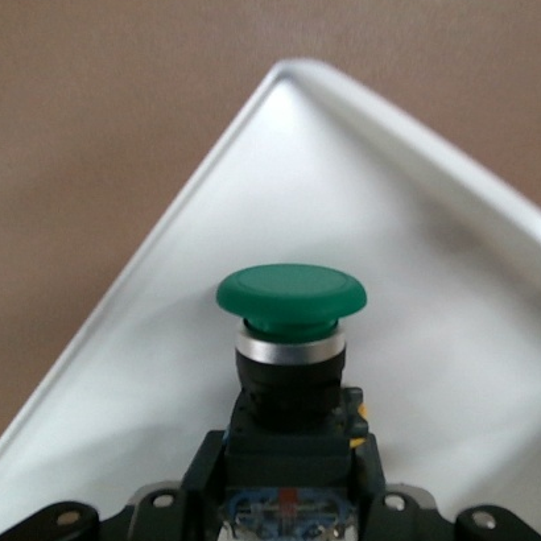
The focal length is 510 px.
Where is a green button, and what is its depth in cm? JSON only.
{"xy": [288, 302], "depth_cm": 12.5}
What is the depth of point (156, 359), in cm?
16.8
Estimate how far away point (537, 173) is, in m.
0.236
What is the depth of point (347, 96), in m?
0.156
